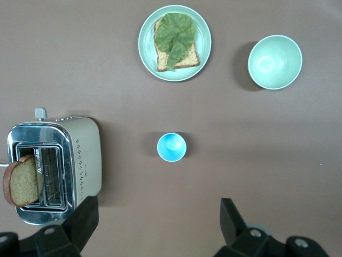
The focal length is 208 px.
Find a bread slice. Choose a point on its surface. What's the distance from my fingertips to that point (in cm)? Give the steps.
Where the fingertips would meet: pixel (159, 209), depth ≈ 16.4 cm
Bread slice: pixel (23, 180), depth ≈ 45.5 cm
Ahead = object depth − fingertip depth = 45.5 − 16.4 = 29.1 cm
Right of the fingertips ≈ -32.1 cm
Down from the fingertips ≈ 4.8 cm
Total distance = √(ahead² + right² + down²) = √(29.1² + (-32.1)² + 4.8²) = 43.6 cm
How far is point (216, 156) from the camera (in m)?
0.629
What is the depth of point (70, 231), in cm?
11.4
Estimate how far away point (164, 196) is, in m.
0.658
